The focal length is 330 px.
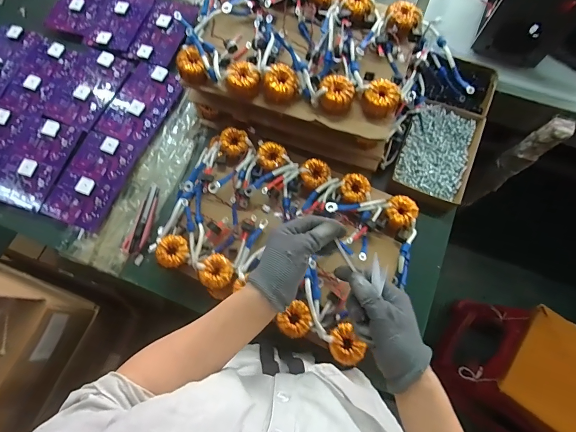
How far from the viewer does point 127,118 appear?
722mm

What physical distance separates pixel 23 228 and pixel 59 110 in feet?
0.92

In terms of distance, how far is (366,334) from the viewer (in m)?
0.38

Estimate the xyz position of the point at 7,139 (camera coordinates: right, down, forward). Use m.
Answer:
(-0.613, -0.167, 0.713)

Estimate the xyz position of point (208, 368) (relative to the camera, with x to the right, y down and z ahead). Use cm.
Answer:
(-8.8, 16.9, 36.1)

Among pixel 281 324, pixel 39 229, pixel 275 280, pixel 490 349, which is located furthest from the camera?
pixel 490 349

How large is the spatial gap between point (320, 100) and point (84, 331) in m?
0.71

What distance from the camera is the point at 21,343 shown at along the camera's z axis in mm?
573

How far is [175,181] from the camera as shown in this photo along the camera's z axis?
0.71 m

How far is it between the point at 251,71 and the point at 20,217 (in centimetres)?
60.1

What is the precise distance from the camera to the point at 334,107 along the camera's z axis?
21.71 inches

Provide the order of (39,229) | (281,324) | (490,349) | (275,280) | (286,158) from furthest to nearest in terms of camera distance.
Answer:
1. (490,349)
2. (39,229)
3. (286,158)
4. (281,324)
5. (275,280)

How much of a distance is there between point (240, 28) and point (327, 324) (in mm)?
581

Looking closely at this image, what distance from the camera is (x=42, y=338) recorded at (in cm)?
60.0

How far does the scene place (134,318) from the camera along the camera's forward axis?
0.86 metres

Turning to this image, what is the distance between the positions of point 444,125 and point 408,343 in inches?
19.81

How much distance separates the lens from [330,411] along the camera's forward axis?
329 mm

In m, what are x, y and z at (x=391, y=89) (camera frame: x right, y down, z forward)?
(0.175, -0.213, 0.549)

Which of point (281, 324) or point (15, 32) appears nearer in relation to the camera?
point (281, 324)

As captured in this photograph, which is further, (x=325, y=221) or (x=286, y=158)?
(x=286, y=158)

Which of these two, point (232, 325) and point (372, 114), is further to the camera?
point (372, 114)

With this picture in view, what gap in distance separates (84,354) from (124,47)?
2.387 ft

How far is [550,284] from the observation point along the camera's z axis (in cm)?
142.9
